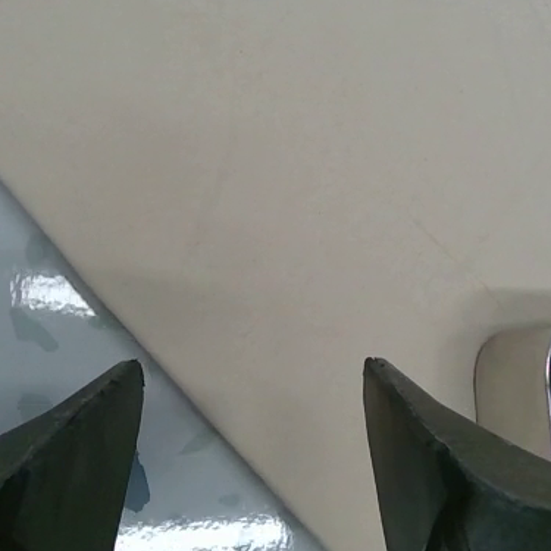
Which direction, left or right, aligns the end effector with the wrap sheet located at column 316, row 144? Return JSON.
=> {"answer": "right"}
How far back from the lens is the wrap sheet in metres? Return JSON.
=> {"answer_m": 0.246}
